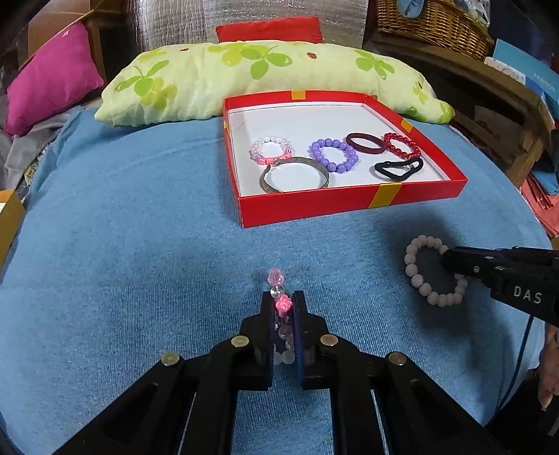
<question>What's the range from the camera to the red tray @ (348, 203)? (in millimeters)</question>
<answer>180 millimeters</answer>
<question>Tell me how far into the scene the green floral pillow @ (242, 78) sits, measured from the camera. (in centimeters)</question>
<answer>31.5 centimeters</answer>
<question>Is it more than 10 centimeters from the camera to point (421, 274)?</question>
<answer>yep</answer>
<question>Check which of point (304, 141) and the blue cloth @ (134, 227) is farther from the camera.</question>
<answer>point (304, 141)</answer>
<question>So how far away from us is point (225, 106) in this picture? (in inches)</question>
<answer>11.7 inches</answer>
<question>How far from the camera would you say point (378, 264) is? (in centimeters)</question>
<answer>15.3 centimeters</answer>
